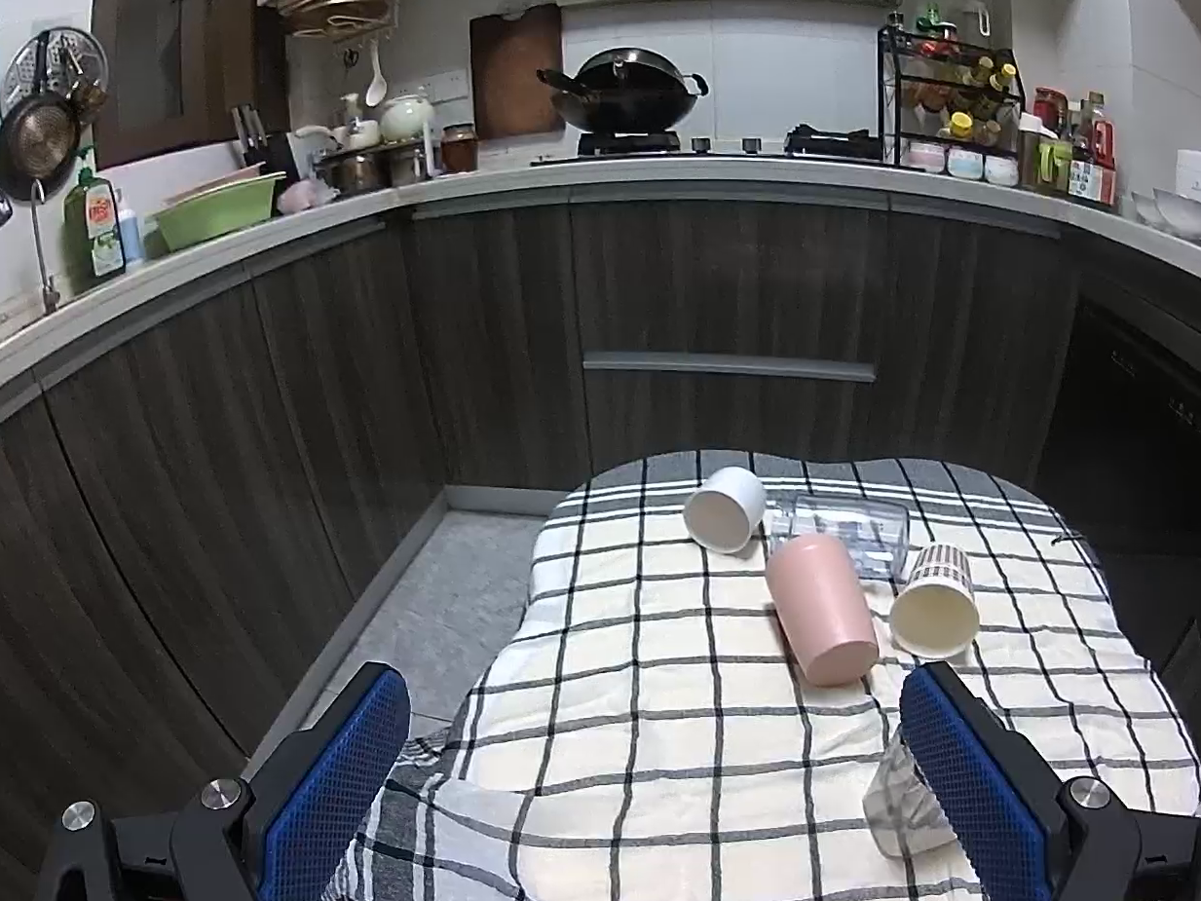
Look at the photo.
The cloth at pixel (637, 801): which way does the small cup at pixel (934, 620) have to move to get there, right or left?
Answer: left
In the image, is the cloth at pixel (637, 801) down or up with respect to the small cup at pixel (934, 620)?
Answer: down
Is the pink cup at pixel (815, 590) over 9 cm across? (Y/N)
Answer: N
